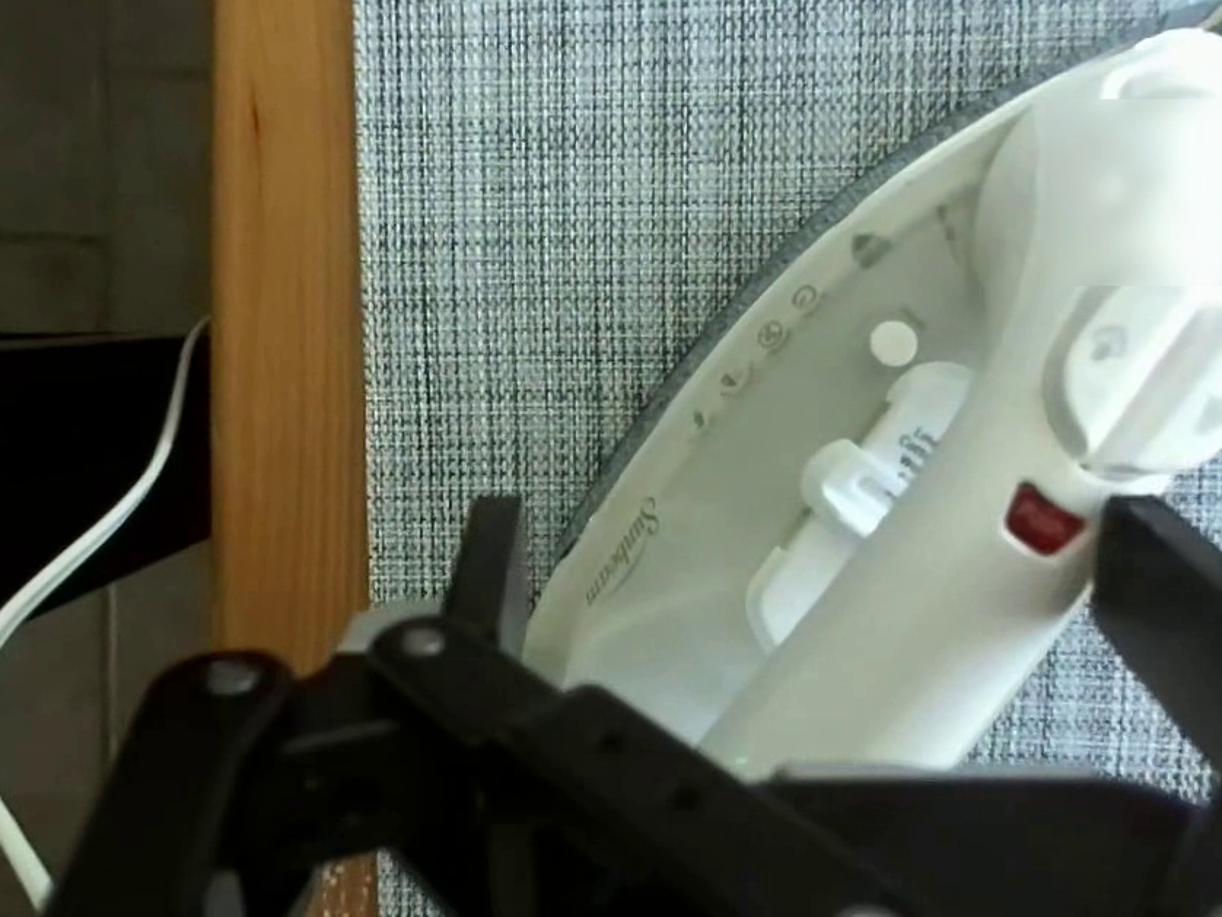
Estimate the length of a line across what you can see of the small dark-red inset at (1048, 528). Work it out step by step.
Real span: about 1.0 cm
Edge pixels: (1010, 503), (1069, 543)
Span in the image = sqrt((1069 - 1010)^2 + (543 - 503)^2) = 71 px
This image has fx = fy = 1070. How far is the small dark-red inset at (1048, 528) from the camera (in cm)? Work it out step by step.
Depth = focal length * real span / span in the image = 1070 * 1.0 / 71 = 15.1 cm
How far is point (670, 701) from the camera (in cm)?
23.8
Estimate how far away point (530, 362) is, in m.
0.281
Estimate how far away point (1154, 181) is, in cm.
17.9
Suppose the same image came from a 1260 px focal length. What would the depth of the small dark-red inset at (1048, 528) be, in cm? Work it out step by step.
Depth = focal length * real span / span in the image = 1260 * 1.0 / 71 = 17.7 cm
